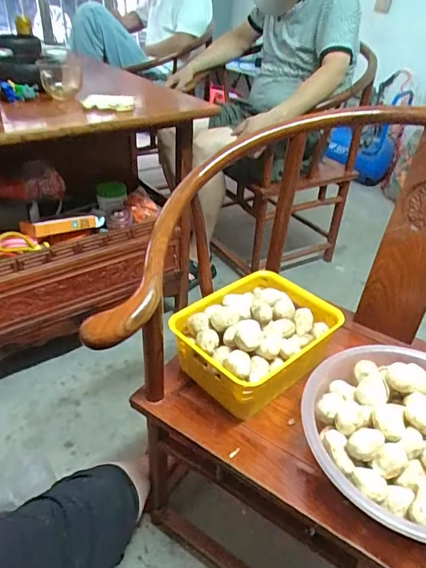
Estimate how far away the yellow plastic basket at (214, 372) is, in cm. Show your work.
Opposite edges: (196, 383), (312, 293)
Real size: about 25.5 cm
Size in the image = sqrt((312 - 196)^2 + (383 - 293)^2) = 147 px
Focal length: about 440 px
Distance from the camera = focal length * real size / size in the image = 440 * 25.5 / 147 = 76.3 cm
